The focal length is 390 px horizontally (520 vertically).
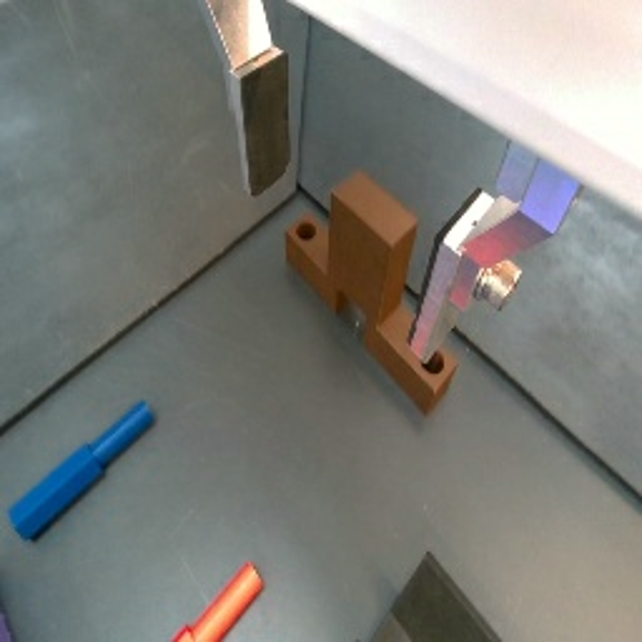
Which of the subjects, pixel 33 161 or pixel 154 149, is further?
pixel 154 149

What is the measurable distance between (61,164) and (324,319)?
9.49 inches

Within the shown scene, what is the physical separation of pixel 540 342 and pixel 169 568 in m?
0.310

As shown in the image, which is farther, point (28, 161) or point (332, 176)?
point (332, 176)

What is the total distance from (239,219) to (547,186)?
13.75 inches

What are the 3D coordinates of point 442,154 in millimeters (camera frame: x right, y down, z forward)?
(120, -118, 362)

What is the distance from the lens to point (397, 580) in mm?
264

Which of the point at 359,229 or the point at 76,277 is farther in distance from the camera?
the point at 76,277

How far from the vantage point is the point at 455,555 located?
0.272 m

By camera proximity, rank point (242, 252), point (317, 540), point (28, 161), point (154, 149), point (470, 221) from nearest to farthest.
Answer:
point (470, 221) < point (317, 540) < point (28, 161) < point (154, 149) < point (242, 252)

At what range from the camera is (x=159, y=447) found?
30.6cm

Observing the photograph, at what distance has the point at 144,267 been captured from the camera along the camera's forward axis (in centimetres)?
35.5

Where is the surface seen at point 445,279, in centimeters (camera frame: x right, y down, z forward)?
(3.8, -1.0, 11.3)

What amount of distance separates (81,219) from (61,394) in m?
0.112

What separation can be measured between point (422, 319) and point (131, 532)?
0.249 m

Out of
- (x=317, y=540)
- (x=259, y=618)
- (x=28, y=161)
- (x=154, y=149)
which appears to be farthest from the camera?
(x=154, y=149)

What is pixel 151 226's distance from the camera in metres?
0.357

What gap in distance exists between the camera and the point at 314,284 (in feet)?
1.233

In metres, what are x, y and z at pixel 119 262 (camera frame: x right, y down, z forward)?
(-0.171, -0.041, 0.344)

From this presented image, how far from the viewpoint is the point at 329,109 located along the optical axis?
42.4cm

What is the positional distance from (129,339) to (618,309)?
1.317ft

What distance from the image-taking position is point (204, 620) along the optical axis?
0.778 ft

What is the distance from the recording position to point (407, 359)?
1.019ft
